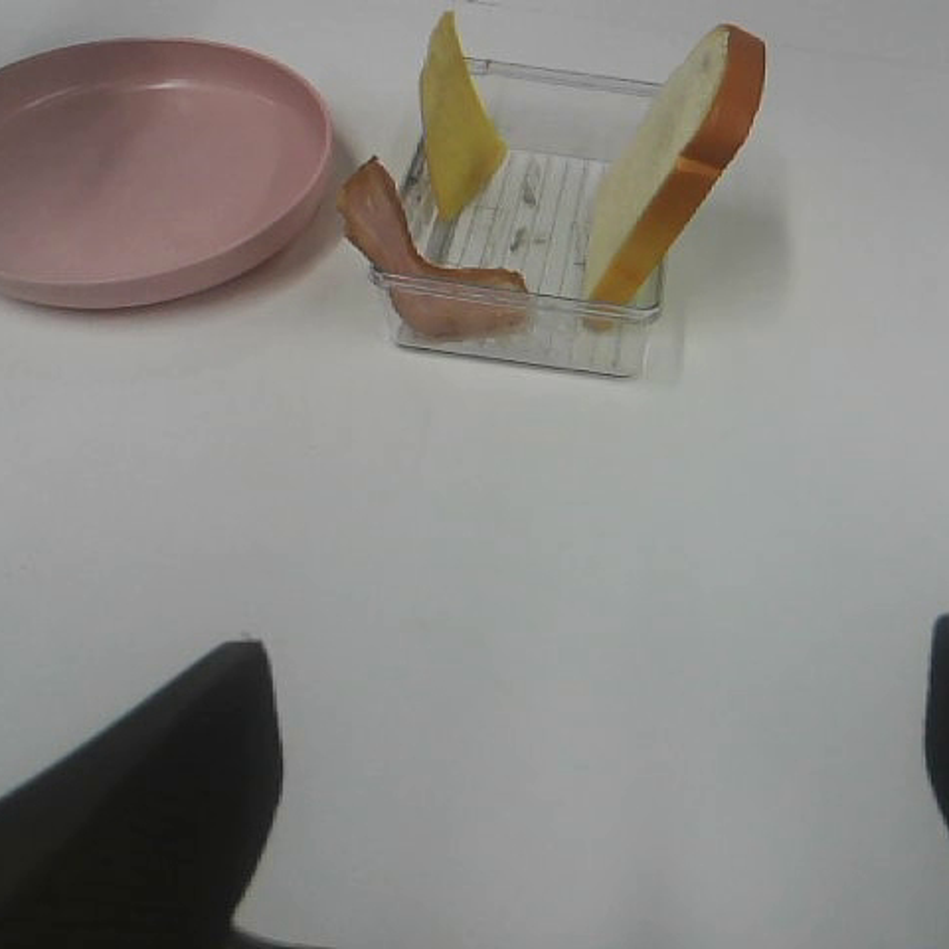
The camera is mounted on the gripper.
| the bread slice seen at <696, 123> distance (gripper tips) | 34.3 cm |
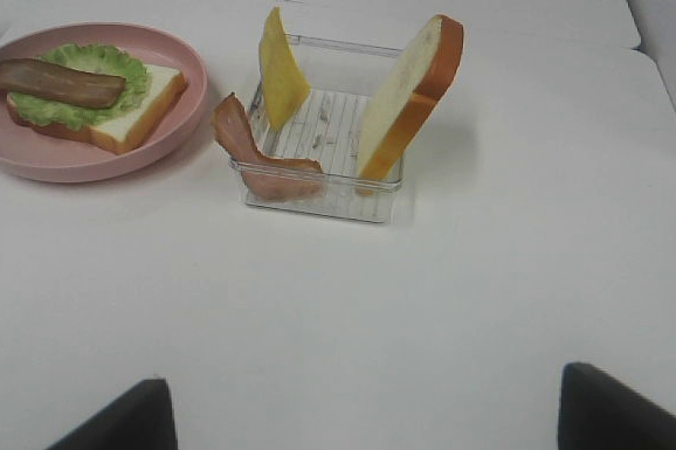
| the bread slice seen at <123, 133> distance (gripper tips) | 43.3 cm |
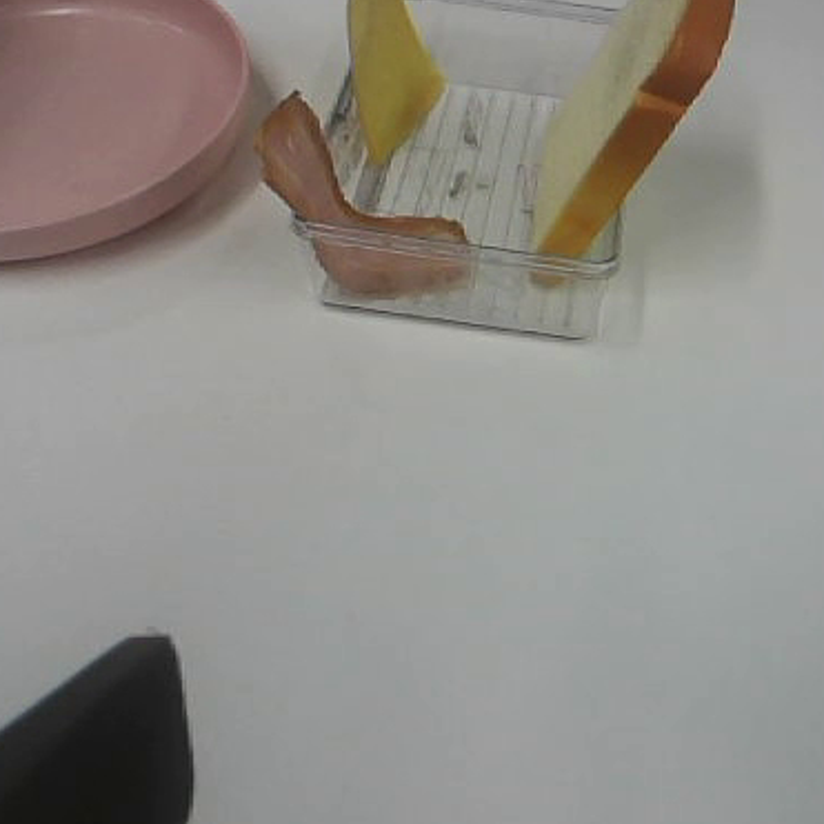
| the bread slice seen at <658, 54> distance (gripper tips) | 34.3 cm |
